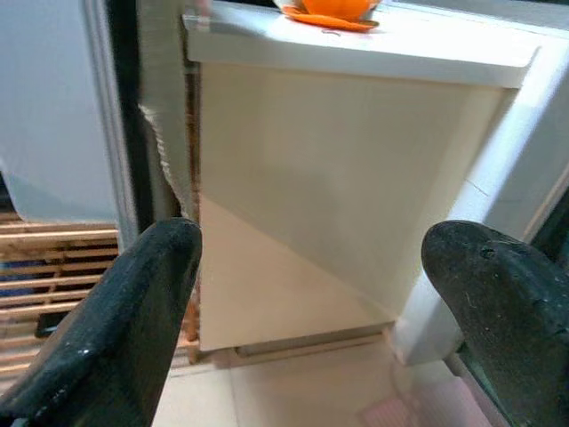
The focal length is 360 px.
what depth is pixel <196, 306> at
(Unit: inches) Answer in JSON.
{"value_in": 31.2}
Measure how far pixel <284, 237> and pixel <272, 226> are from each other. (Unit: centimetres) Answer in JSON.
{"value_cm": 4.1}
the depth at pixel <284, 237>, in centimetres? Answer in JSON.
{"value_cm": 69.8}
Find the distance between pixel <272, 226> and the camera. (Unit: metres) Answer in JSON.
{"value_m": 0.673}
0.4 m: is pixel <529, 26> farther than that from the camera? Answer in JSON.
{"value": true}
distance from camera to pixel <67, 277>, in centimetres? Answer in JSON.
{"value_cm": 80.0}
